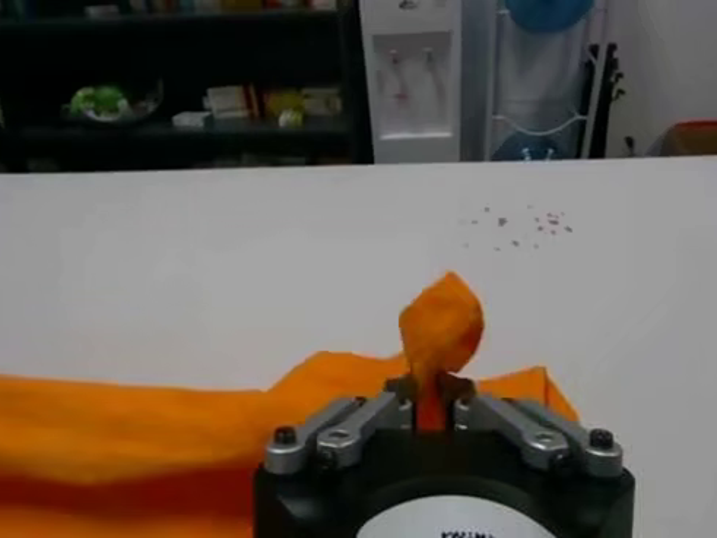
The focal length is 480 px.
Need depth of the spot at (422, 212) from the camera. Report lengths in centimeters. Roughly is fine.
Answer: approx. 54 cm
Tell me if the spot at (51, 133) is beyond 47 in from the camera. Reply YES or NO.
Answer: YES
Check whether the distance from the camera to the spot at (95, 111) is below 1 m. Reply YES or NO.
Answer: NO
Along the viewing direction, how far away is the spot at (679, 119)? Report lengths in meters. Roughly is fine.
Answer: approx. 1.74 m
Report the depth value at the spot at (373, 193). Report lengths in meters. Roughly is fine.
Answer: approx. 0.59 m
